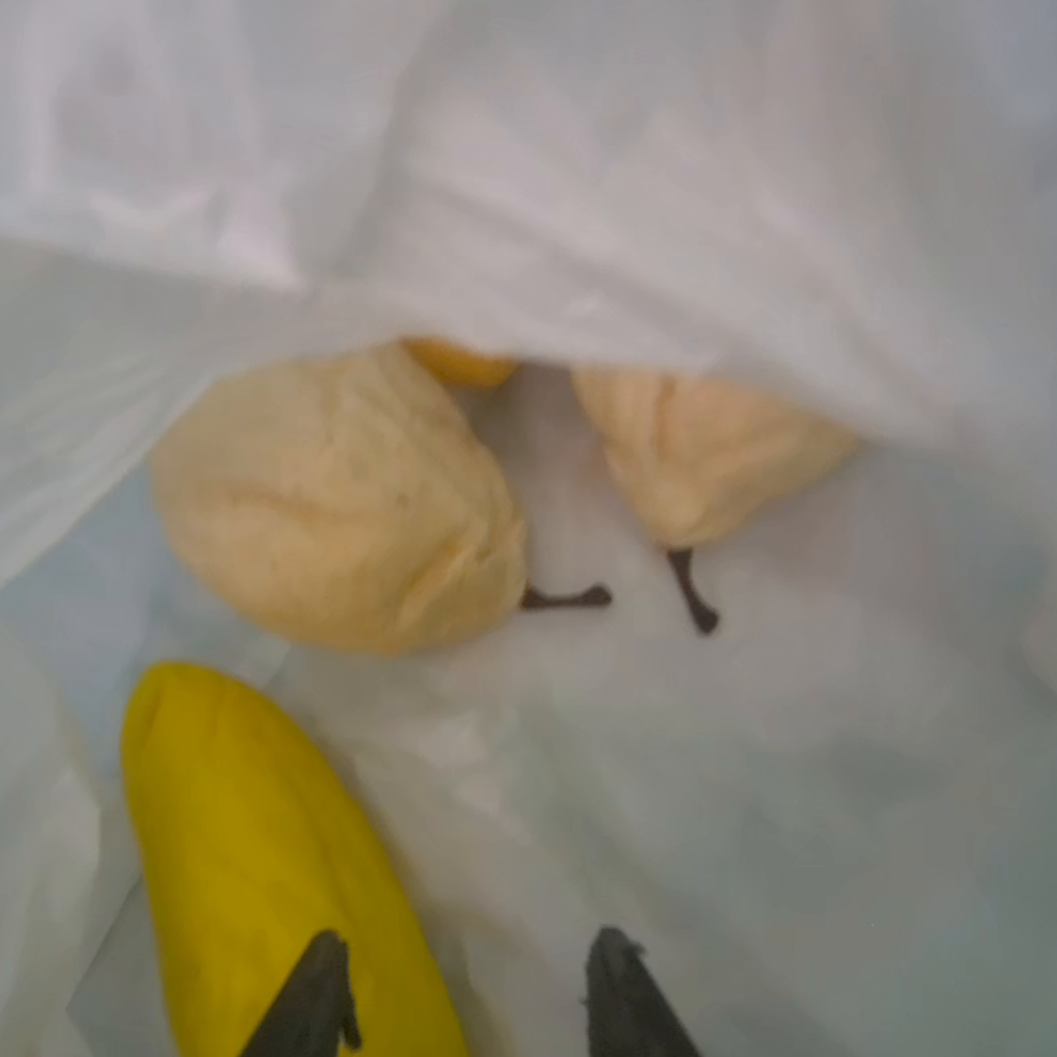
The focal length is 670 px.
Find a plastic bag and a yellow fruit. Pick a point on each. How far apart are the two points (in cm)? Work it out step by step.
Plastic bag: pixel (1053, 177), depth ≈ 14.5 cm
Yellow fruit: pixel (265, 865), depth ≈ 14.4 cm
Difference in the image plane ≈ 21.9 cm
Depth difference = 14.5 - 14.4 = 0.1 cm
Total distance = √(difference in the image plane² + depth difference²) = √(21.9² + 0.1²) = 21.9 cm
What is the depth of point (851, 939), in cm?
12.4
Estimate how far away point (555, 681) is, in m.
0.16
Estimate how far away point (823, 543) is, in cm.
14.1
